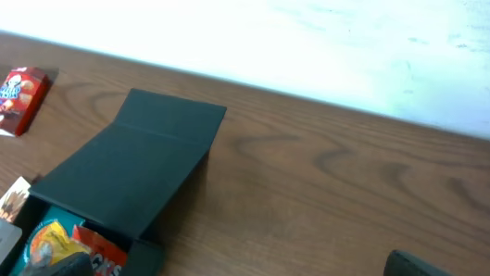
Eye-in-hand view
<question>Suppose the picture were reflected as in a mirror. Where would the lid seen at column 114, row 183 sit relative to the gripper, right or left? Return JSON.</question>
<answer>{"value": "right"}</answer>
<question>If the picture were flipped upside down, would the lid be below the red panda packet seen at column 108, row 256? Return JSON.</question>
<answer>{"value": "yes"}</answer>
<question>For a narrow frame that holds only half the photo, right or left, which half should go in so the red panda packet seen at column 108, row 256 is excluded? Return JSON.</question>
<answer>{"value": "right"}</answer>
